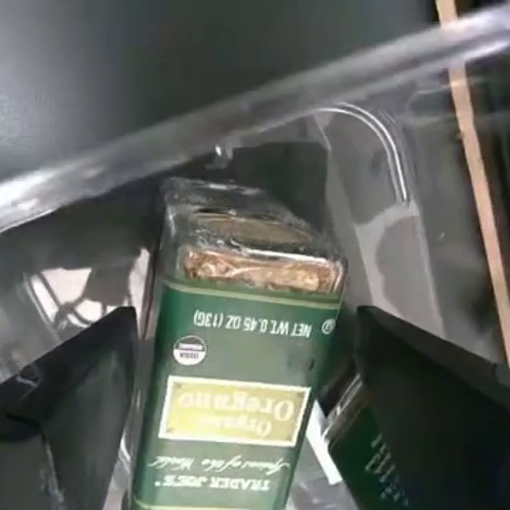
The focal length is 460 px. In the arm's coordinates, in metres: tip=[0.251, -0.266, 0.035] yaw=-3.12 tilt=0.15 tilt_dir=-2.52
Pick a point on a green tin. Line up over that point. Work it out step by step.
Green tin: at (245, 340)
Spot straight below the gripper: (258, 329)
Error right in the image ~ -0.007 m
Error up in the image ~ 0.007 m, after correcting for the viewing angle (in raw pixels, the point is below the landing spot)
Image right, in the arm's axes = (cos(yaw), sin(yaw)) = (cos(-3.12), sin(-3.12)) = (-1.000, -0.022)
Image up, in the arm's axes = (-sin(yaw), cos(yaw)) = (0.022, -1.000)
Move = error right * image right + error up * image up = -0.007 * (-1.000, -0.022) + 0.007 * (0.022, -1.000) = (0.007, -0.007) m
Goal = tip + move = (0.251, -0.266) + (0.007, -0.007) = (0.258, -0.273) m
Length of the move = sqrt(0.007**2 + (-0.007)**2) = 0.010 m
Lined up before the move (within 0.02 m)? 0.010 < 0.02, so yes
